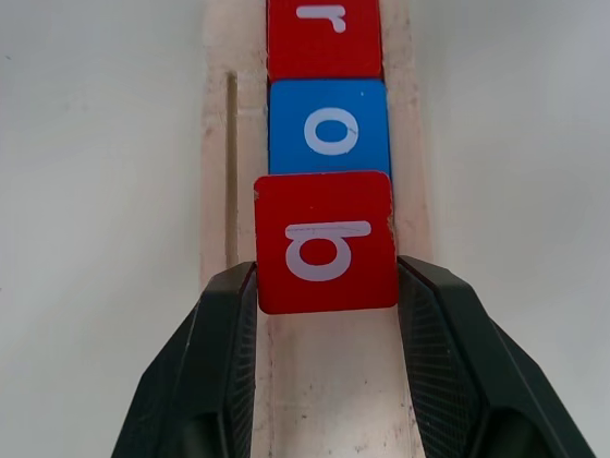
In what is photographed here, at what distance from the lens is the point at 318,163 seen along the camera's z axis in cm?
11.5

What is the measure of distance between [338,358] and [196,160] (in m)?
0.07

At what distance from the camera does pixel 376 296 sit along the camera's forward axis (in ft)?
0.31

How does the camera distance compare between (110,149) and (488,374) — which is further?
(110,149)

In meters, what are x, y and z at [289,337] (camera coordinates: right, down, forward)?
(-0.004, 0.028, 0.110)

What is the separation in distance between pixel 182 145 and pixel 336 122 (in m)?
0.05

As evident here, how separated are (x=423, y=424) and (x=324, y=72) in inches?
3.61

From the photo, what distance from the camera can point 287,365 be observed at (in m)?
0.11

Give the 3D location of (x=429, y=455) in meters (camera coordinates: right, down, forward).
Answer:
(0.022, 0.040, 0.075)

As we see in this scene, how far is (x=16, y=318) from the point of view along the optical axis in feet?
0.41

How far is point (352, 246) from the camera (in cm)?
9.7

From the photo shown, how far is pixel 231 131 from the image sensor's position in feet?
0.41

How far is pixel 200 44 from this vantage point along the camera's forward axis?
135mm

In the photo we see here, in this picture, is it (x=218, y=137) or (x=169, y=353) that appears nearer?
(x=169, y=353)

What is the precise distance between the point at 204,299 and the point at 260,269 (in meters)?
0.02

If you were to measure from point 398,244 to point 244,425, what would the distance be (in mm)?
65

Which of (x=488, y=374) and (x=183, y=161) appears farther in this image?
(x=183, y=161)

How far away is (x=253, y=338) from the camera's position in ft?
0.28

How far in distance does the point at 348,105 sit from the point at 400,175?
2.4 centimetres

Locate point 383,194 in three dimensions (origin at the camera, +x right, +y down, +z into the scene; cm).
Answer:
(1.8, -0.8, 9.9)

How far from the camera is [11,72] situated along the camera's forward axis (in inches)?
5.58
